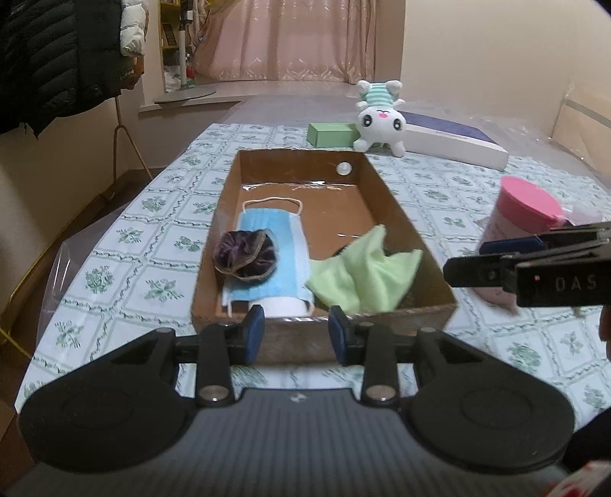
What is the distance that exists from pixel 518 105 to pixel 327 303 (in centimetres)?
189.8

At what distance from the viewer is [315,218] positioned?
0.41 m

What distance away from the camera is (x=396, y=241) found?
1.084ft

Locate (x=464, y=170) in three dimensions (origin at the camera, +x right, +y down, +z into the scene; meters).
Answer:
(0.417, -0.177, 0.608)

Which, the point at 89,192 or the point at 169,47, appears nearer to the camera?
the point at 89,192

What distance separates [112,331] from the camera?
0.24 metres

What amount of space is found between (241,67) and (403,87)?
1.31 m

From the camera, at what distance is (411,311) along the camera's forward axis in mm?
201

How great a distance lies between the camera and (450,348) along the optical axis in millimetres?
75

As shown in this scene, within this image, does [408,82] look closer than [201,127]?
Yes

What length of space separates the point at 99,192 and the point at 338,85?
66.35 inches

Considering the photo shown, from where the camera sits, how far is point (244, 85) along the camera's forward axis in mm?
1743

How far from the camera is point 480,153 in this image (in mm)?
624

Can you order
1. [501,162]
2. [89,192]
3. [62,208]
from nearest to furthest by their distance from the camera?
[501,162]
[62,208]
[89,192]

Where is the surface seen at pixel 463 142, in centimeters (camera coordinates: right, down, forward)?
(43.5, -26.1, 62.5)

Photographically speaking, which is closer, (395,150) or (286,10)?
(395,150)

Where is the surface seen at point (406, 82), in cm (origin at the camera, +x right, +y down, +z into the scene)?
(58.6, -85.3, 128.2)

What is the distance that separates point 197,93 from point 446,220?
158.2cm

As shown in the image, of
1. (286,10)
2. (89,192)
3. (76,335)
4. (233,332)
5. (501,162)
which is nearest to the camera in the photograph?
(233,332)

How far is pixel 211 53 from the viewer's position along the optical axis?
1.83 meters

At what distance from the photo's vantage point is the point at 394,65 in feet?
4.37

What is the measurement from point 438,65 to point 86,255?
1.69 meters

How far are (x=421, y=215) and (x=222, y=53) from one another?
2.16 metres
